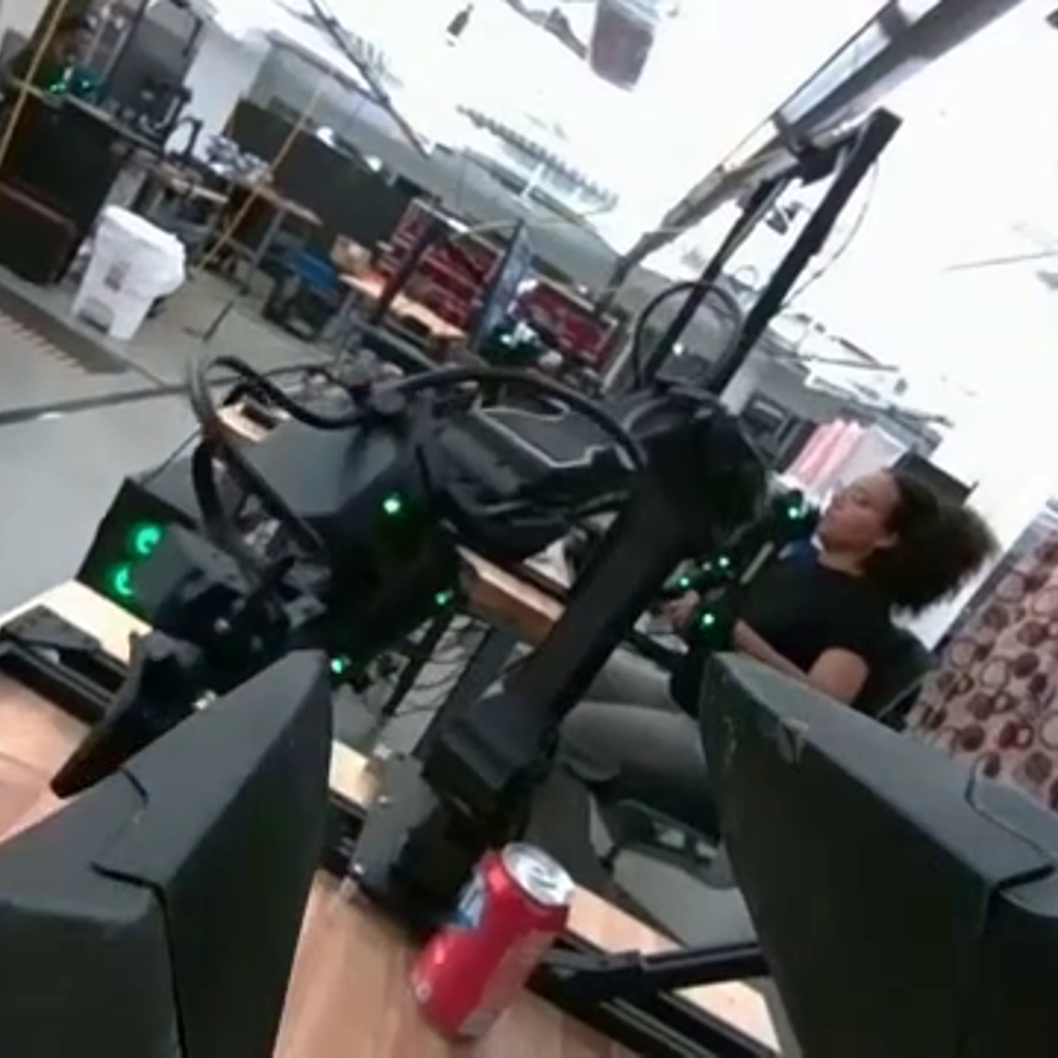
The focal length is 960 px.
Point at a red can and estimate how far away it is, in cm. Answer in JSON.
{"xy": [489, 936], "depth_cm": 60.4}
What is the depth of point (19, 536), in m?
2.833
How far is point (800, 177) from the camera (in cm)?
205.4
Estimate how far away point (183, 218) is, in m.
5.238
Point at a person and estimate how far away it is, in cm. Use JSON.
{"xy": [833, 603], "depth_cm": 205.9}
